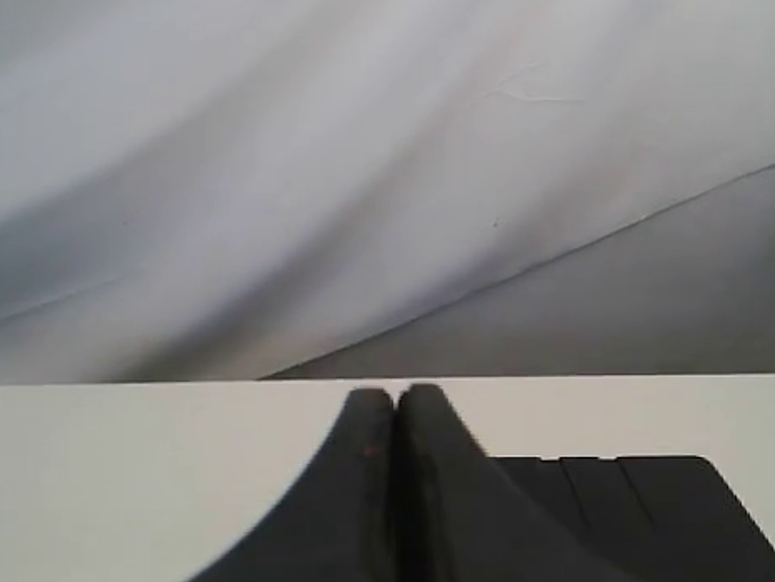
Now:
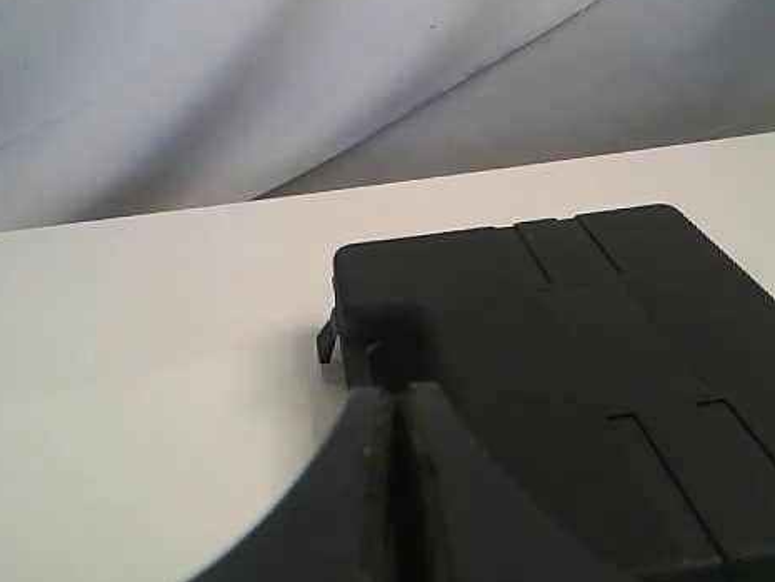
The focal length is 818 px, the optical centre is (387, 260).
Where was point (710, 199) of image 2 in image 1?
[747, 439]
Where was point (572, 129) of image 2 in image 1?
[619, 328]
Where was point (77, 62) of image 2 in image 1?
[169, 225]
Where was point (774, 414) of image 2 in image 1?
out of view
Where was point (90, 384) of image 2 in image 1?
[149, 563]
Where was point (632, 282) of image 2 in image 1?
[664, 541]
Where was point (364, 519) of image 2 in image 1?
on the gripper
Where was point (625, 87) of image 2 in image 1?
[673, 295]
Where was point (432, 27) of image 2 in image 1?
[494, 224]
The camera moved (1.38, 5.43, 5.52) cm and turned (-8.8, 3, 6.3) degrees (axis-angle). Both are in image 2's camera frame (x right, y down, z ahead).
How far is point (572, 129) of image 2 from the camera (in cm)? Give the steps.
Same point in image 1: (619, 328)
Lens distortion: small
With the camera's turn undone = (619, 328) rotated by (8.8, -3, -6.3) degrees = (573, 179)
Shift in y = 179 - 129 = 50 px
Pixels from centre = 179 - 260 = -81 px
Depth = (focal length × move down - pixels from centre × move ahead) / shift = (818 × 5.43 - (-81) × 5.52) / 50 = (4441.74 - (-447.12)) / 50 = 4888.86 / 50 = 97.8 cm
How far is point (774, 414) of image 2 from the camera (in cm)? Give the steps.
Same point in image 1: out of view, so can't triangulate
Estimated depth ≈ 32.3 cm
